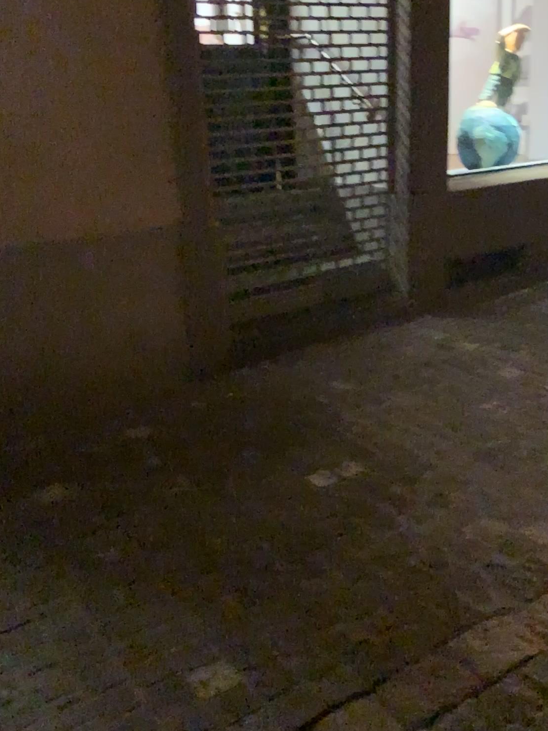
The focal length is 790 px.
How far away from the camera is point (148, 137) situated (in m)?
3.29

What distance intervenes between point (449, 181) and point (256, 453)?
2245 mm

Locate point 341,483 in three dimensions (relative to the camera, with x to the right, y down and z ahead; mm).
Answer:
(235, 408, 2745)

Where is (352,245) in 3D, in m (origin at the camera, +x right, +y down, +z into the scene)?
(0.43, -0.65, 4.24)

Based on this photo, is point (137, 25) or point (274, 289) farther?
point (274, 289)

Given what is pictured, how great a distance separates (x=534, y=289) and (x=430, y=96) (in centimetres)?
131

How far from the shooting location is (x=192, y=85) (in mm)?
3336

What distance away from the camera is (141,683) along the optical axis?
6.45 feet

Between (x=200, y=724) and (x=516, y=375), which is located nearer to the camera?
(x=200, y=724)

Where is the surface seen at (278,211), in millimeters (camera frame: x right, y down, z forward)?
(22, -770, 3940)

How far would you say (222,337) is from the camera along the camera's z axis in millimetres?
3737

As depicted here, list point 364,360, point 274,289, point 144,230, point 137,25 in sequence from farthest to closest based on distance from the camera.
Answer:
point 274,289 > point 364,360 > point 144,230 > point 137,25

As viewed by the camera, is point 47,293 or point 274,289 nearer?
point 47,293

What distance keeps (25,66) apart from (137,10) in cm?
51

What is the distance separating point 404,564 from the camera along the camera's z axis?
2.31 meters

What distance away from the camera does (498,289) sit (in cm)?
457

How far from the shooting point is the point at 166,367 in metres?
3.59

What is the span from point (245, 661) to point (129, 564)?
557 mm

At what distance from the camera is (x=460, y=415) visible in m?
3.13

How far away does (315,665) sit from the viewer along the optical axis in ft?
6.51

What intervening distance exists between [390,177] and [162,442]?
77.5 inches

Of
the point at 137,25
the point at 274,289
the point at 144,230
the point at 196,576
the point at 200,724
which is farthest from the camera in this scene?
the point at 274,289

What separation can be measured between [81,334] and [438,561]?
70.6 inches
